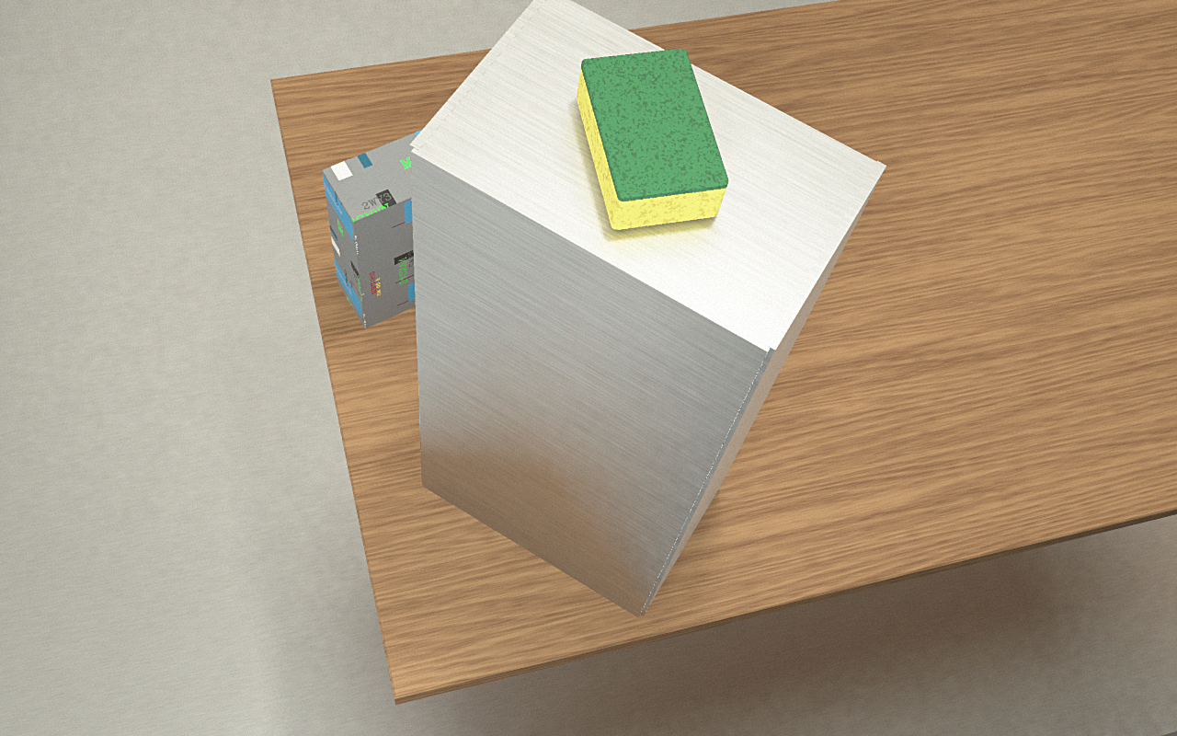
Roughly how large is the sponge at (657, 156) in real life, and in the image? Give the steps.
Actual size ≈ 11.3 cm
Endpoints: (629, 54), (675, 221)
Size in the image = √((675 - 629)² + (221 - 54)²) = 173 px
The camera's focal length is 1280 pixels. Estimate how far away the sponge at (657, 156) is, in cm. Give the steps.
Distance = focal length × actual size / size in the image = 1280 × 11.3 / 173 = 83.6 cm
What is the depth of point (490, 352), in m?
0.976
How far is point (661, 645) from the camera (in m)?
2.077
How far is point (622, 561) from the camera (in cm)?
117.3
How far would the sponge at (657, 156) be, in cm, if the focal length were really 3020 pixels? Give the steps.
Distance = focal length × actual size / size in the image = 3020 × 11.3 / 173 = 197.3 cm
